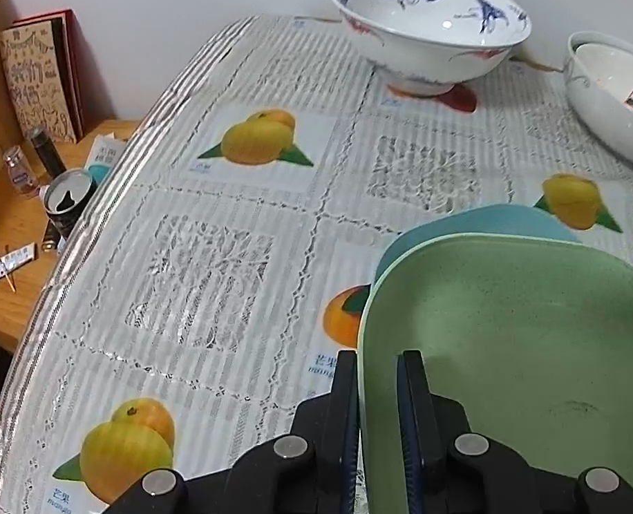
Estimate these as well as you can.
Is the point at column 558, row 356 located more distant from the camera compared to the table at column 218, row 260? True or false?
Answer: False
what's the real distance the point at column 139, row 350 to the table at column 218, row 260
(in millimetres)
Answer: Approx. 74 mm
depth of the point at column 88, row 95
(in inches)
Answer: Approx. 23.8 in
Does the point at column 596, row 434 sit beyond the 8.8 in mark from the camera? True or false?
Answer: False
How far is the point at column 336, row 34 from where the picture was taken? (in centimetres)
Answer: Approx. 41.7 cm
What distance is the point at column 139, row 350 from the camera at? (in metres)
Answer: Approx. 0.228 m
